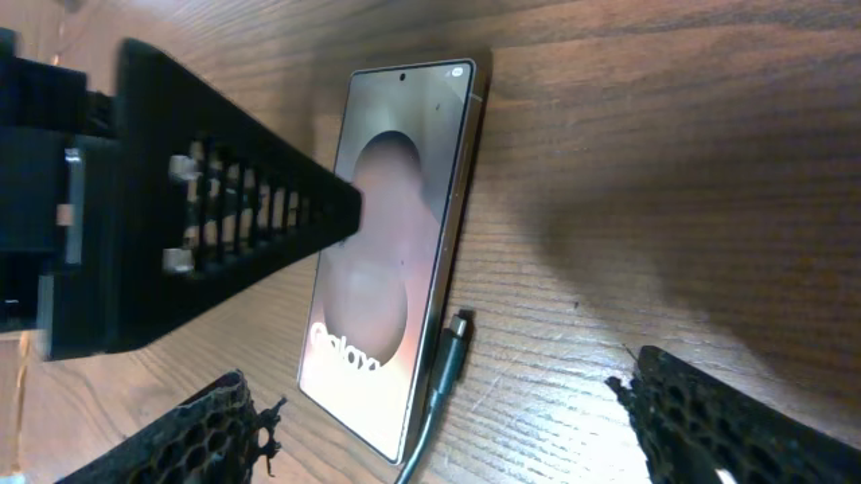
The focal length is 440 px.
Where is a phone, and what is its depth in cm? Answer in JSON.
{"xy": [413, 102], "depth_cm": 18.5}
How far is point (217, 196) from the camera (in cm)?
11.2
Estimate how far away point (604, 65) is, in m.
0.144
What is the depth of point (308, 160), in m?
0.126
